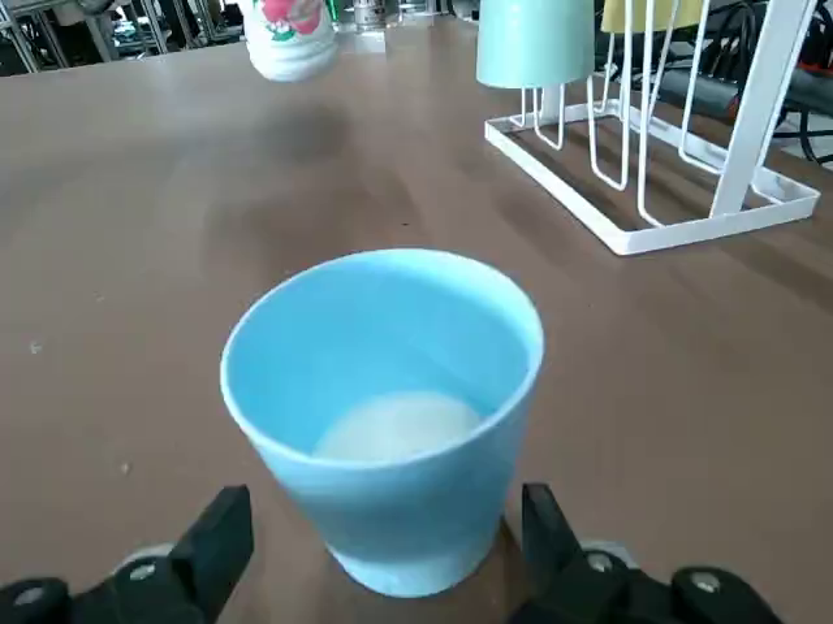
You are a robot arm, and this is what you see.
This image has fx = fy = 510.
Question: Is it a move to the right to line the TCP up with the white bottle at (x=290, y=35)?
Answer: no

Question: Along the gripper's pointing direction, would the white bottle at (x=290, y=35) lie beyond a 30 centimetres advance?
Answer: no

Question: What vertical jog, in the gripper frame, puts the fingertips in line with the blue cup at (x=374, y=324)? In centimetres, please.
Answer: up by 5.1 centimetres

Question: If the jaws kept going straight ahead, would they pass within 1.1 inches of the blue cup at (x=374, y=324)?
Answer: no

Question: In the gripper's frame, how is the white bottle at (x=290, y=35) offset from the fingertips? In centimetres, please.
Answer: left by 7.7 centimetres, then up by 21.9 centimetres, then forward by 20.6 centimetres

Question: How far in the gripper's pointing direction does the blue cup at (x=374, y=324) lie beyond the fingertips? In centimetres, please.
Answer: 0.8 centimetres

